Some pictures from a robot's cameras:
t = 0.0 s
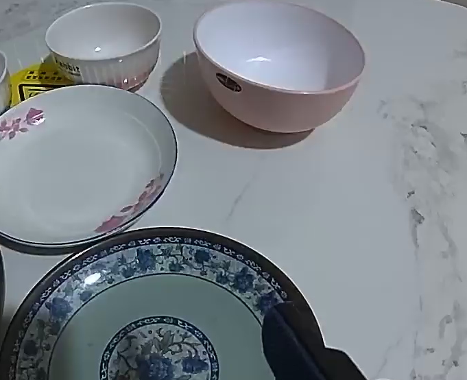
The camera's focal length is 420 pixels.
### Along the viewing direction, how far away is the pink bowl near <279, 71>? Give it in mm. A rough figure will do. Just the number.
428

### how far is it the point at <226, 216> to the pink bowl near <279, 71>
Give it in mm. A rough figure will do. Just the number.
184

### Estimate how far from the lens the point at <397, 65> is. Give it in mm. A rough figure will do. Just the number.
495

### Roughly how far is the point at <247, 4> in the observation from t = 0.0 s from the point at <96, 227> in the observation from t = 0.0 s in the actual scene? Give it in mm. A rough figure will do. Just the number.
254

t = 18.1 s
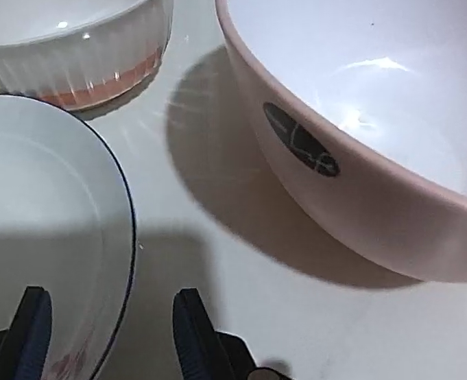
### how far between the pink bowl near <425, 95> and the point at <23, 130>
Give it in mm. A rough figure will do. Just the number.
193

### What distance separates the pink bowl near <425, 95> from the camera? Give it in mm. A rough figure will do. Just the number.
194

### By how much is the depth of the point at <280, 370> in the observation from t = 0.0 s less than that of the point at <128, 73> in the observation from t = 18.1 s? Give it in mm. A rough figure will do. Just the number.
72

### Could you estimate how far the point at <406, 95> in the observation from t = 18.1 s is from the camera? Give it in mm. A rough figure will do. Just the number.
198

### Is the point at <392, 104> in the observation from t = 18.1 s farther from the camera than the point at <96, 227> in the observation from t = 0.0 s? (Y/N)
N

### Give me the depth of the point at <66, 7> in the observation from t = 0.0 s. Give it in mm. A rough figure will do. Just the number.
520

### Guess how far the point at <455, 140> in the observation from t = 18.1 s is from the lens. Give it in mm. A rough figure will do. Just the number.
196

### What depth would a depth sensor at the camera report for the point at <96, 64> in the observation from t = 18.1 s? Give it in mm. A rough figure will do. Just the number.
159

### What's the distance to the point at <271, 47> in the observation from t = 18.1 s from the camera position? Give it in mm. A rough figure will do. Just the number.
150

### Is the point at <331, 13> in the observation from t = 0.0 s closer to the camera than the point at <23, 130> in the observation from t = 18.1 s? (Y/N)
N

